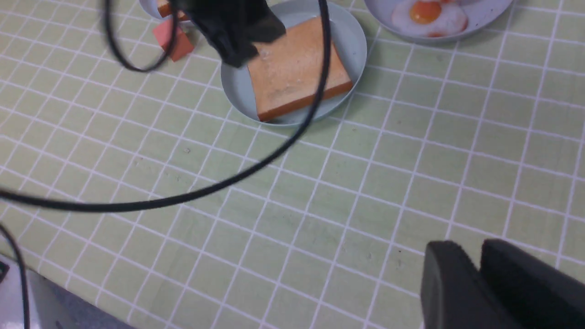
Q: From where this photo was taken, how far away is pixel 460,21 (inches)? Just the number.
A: 19.6
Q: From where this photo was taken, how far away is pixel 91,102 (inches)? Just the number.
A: 24.0
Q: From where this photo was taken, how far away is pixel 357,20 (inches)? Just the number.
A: 21.6
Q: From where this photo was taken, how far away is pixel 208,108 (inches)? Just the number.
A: 21.8
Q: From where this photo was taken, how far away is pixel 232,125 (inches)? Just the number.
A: 20.9
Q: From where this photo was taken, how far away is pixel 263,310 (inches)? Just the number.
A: 17.0
